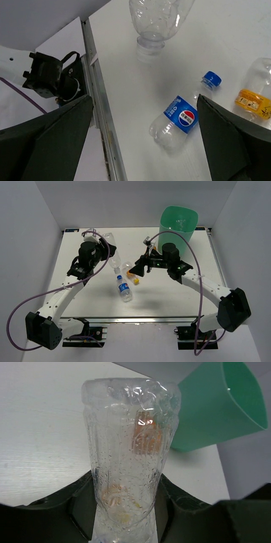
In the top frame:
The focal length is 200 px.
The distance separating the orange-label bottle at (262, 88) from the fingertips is 245 millimetres.
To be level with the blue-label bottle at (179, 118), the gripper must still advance 69 millimetres.
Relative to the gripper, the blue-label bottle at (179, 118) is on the right.
